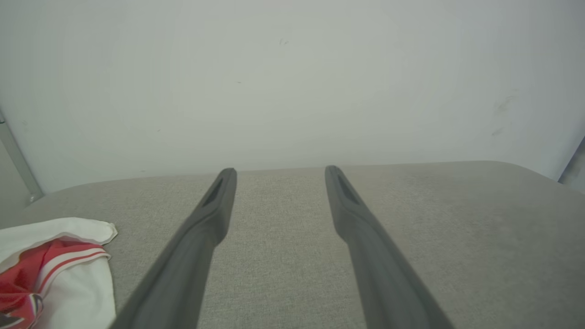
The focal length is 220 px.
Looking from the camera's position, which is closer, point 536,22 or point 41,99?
point 41,99

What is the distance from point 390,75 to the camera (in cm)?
59.5

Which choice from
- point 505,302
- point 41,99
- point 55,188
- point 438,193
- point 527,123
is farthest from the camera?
point 527,123

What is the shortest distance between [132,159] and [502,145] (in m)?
1.185

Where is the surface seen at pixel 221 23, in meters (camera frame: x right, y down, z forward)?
(-0.153, -0.295, 0.486)

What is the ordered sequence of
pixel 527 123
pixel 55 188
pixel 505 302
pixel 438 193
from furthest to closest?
pixel 527 123 > pixel 55 188 > pixel 438 193 > pixel 505 302

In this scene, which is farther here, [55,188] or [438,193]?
[55,188]

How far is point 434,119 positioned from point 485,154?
0.952ft

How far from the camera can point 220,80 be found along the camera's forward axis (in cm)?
53.2

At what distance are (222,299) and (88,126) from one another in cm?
56.5

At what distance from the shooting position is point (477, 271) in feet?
0.822

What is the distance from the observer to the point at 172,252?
64 millimetres

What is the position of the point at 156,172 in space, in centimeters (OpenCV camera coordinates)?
(-36.4, 3.8, 60.0)

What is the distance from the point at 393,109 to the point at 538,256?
454 mm

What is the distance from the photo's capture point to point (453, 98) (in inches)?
25.98

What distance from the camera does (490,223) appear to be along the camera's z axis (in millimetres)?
325

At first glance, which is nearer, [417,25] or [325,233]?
[325,233]

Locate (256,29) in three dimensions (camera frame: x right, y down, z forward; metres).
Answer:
(-0.080, -0.290, 0.502)

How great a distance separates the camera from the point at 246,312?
20.5 cm

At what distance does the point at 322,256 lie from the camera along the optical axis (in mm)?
264

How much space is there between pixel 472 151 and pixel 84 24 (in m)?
1.126

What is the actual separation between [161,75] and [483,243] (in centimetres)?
66.8

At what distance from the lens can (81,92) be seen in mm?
492
